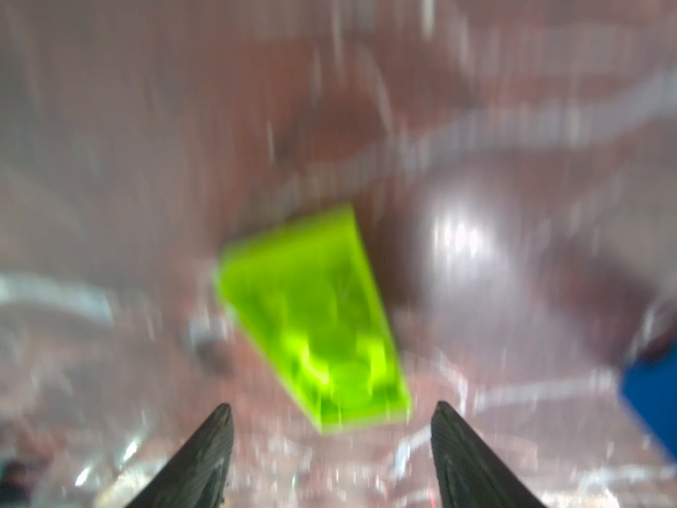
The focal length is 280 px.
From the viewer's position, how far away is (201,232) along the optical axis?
7.0 cm

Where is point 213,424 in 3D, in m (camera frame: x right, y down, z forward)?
(-0.036, 0.046, 0.081)

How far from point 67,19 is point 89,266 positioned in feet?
0.177

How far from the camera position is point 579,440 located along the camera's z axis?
0.142m

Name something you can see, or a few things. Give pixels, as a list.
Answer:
- green brick (314, 321)

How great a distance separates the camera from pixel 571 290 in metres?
0.085

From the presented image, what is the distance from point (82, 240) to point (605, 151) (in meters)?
0.123

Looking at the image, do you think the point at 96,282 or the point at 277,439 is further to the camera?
the point at 277,439

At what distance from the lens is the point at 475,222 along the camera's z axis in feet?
0.232

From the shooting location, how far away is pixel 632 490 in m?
0.186

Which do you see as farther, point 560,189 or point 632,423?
point 632,423

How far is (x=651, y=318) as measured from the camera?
93 millimetres

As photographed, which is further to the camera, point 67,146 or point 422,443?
point 422,443

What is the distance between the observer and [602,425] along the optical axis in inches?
5.27

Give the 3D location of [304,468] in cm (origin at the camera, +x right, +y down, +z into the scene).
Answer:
(-1.9, 10.9, 15.5)

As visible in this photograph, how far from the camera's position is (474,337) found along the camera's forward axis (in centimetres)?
9.5

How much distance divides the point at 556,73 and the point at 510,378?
0.098 metres

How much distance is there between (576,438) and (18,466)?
28.6 cm
